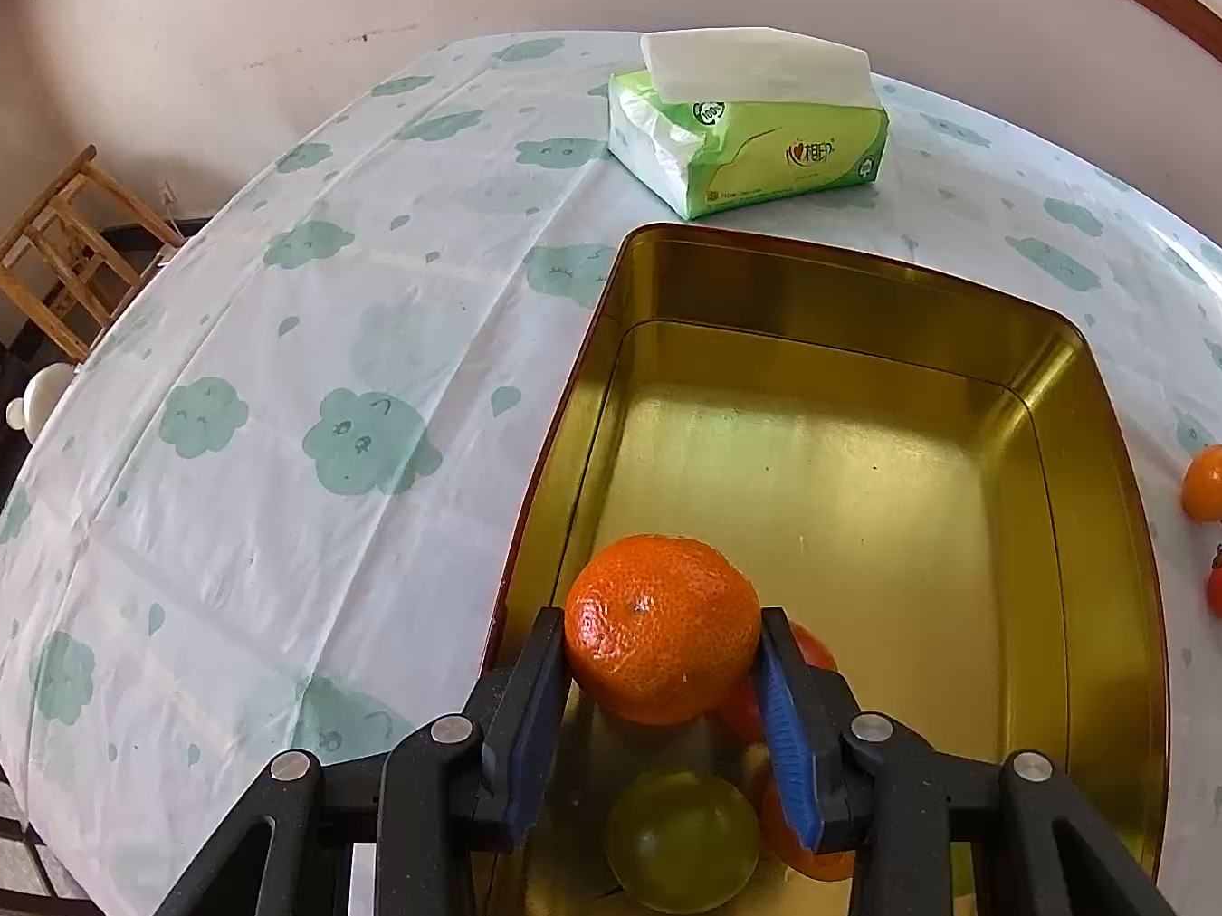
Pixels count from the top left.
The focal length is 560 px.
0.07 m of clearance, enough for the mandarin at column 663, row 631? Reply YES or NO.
YES.
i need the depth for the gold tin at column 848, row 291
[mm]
184 mm.
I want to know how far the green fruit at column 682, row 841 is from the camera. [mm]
102 mm.
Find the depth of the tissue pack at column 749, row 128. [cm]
22.2 cm.
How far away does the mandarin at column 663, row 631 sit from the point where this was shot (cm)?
10.0 cm.
